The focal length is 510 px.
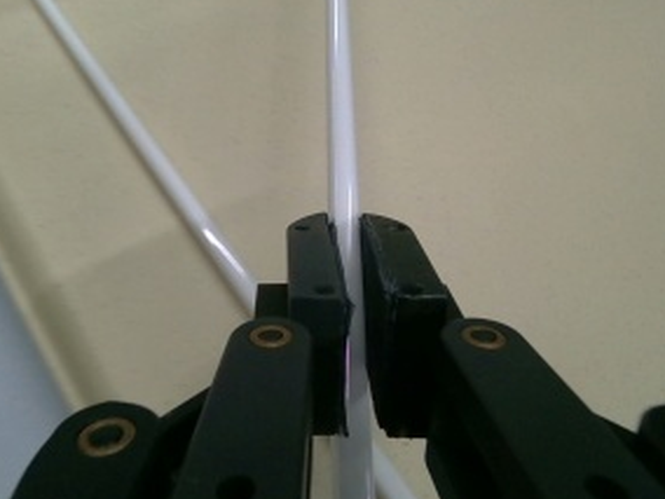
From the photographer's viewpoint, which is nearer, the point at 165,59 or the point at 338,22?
the point at 165,59

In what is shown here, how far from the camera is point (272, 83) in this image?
157 millimetres

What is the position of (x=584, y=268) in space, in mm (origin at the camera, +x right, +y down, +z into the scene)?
(82, 6, 172)

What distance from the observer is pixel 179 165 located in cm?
13.7

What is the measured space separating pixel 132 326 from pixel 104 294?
1.0cm

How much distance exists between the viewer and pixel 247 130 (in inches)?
5.82

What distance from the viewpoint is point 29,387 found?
109 millimetres

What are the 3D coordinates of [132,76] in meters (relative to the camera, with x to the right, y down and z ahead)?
(-0.057, -0.050, 0.141)

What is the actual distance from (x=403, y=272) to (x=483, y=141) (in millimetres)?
110

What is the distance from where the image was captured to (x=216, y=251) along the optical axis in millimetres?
132

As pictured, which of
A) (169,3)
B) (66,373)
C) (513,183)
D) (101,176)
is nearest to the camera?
(66,373)

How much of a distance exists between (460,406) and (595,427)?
15 millimetres

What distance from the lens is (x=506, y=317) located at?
156 millimetres

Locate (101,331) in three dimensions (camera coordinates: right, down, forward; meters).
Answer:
(-0.054, 0.019, 0.115)

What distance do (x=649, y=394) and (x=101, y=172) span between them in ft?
0.57

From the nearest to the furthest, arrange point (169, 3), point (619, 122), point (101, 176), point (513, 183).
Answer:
point (101, 176) < point (169, 3) < point (513, 183) < point (619, 122)

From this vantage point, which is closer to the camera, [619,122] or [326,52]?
[326,52]

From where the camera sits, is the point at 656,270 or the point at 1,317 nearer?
the point at 1,317

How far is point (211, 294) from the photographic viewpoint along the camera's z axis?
0.422 ft

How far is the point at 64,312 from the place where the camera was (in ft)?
0.36

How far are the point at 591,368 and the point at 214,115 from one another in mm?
136

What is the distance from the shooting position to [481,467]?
6.4 cm

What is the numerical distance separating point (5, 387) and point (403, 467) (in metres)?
0.09
